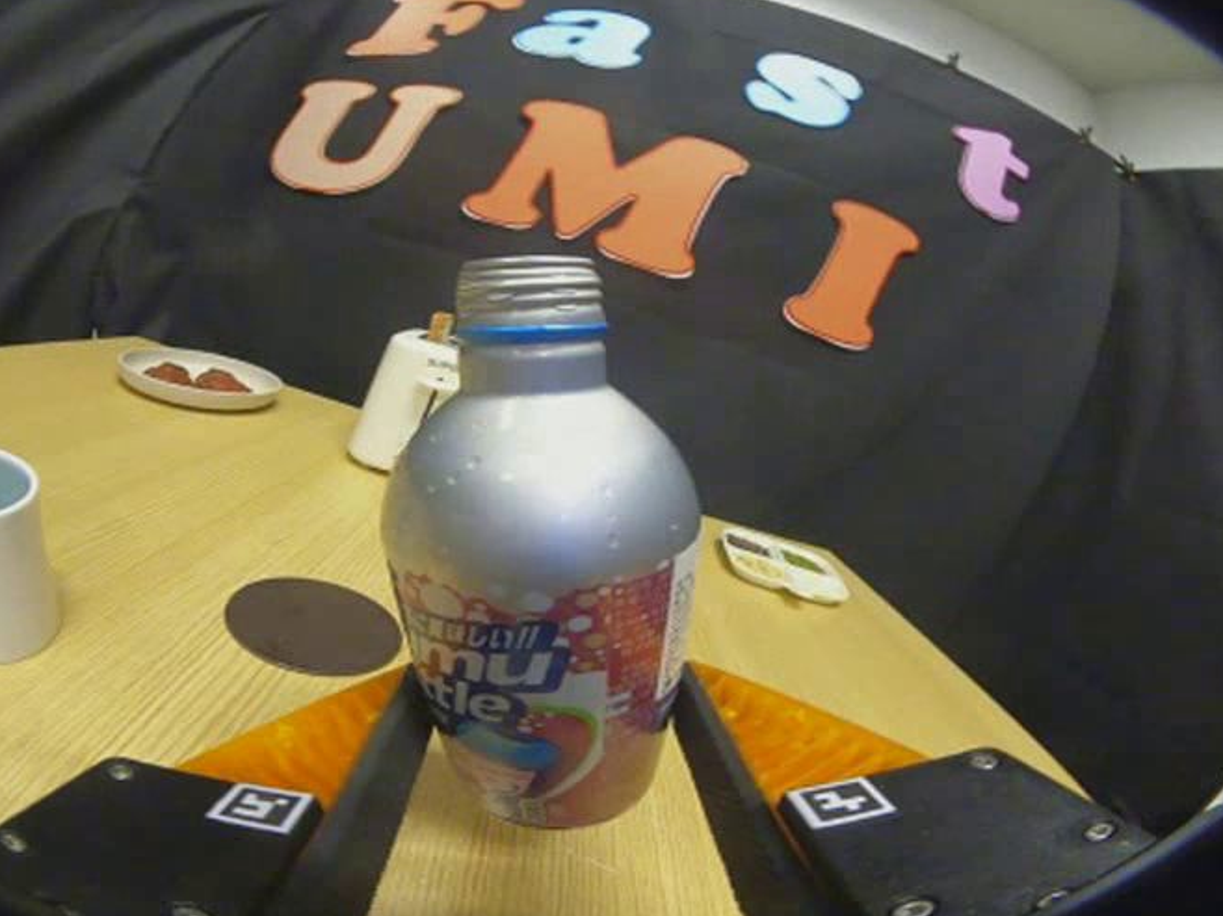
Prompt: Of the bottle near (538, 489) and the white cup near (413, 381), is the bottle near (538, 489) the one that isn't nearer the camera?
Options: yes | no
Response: no

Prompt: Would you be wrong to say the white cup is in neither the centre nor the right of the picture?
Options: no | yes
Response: no

